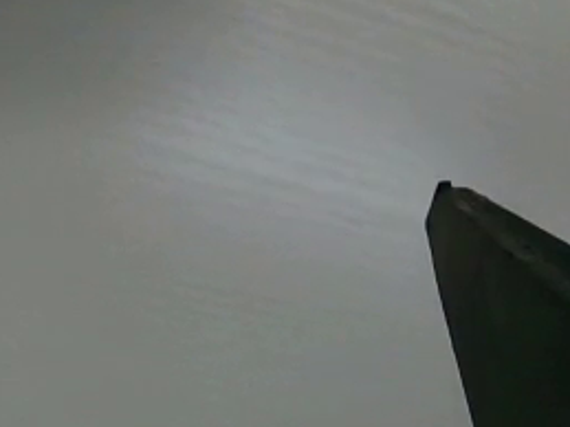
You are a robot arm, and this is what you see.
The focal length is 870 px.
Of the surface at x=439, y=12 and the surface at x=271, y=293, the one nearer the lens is the surface at x=439, y=12.
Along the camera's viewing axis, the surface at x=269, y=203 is 253 millimeters out.
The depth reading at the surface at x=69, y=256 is 247 millimeters.
